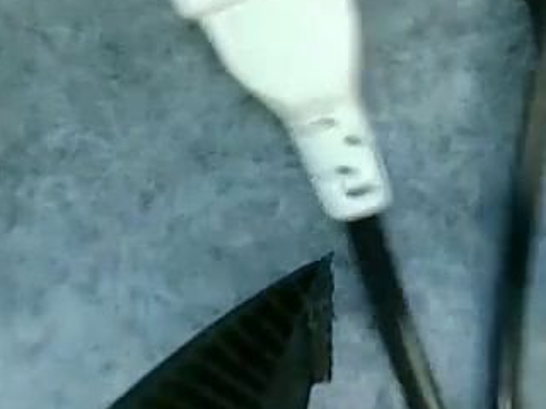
> please estimate depth for the point at <485, 311>
A. 26.3 cm B. 57.7 cm C. 12.0 cm
C
> Give the depth of the point at <447, 149> relative to the camera.
A. 5.7 cm B. 1.4 cm C. 11.3 cm D. 2.9 cm
C
> How far is the point at <256, 263> from me, looking through this camera?
A. 6.8 cm B. 2.1 cm C. 12.2 cm D. 3.7 cm
C
> what is distance between the point at <485, 311> and the point at <347, 33>
A. 43.6 cm B. 5.0 cm C. 21.1 cm D. 10.3 cm
B
> What's the distance to the point at <292, 244> from the camera position?
A. 5.7 cm B. 12.1 cm
B
> Find the distance between the point at <21, 87> and the camera.
A. 11.9 cm B. 5.7 cm C. 8.3 cm
A
